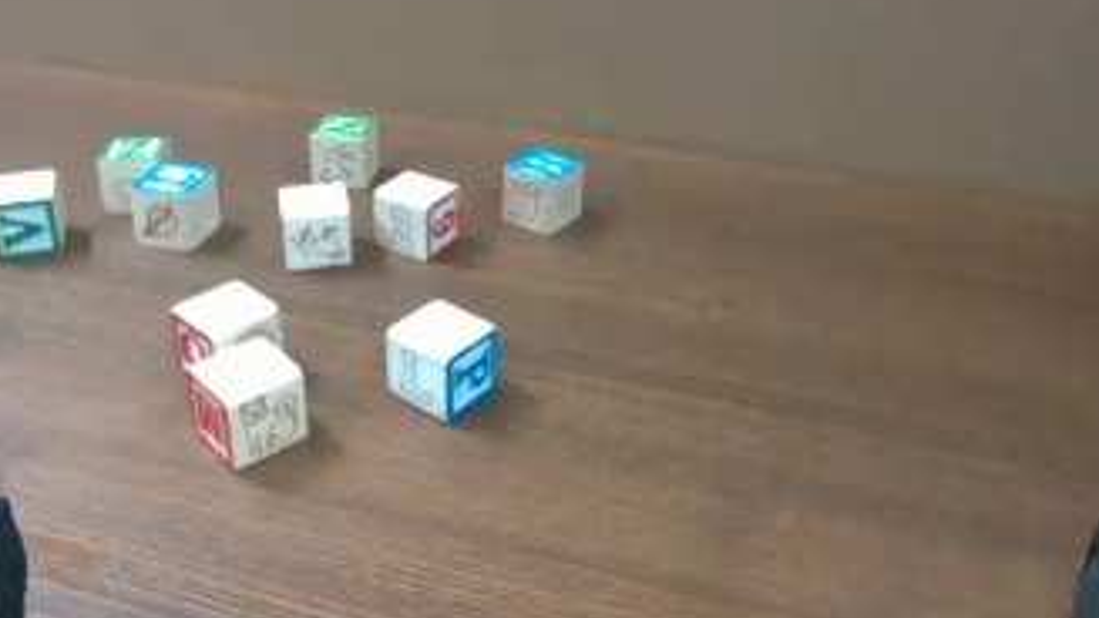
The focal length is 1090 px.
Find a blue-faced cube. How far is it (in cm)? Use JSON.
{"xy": [445, 344], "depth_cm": 39.7}
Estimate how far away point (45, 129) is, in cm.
63.4
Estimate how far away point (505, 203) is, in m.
0.549
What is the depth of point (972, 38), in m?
0.574
